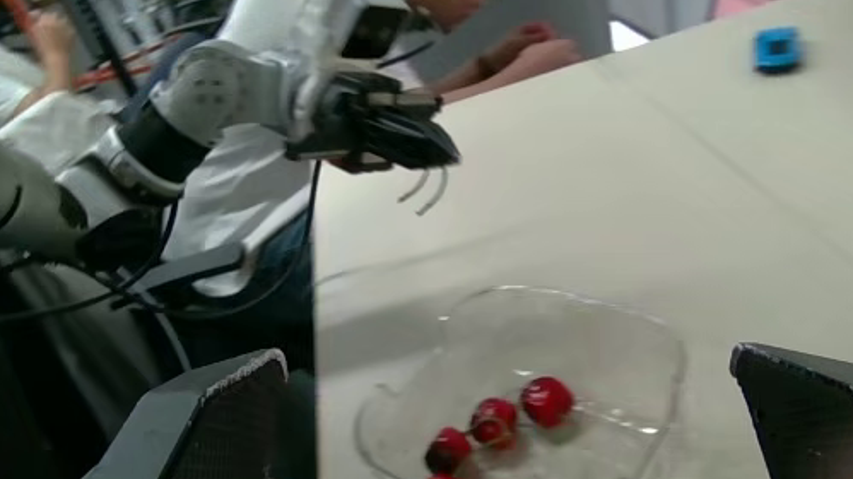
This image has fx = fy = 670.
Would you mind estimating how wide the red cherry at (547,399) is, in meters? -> My estimate is 0.031 meters.
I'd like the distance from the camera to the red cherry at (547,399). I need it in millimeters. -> The depth is 404 millimeters.
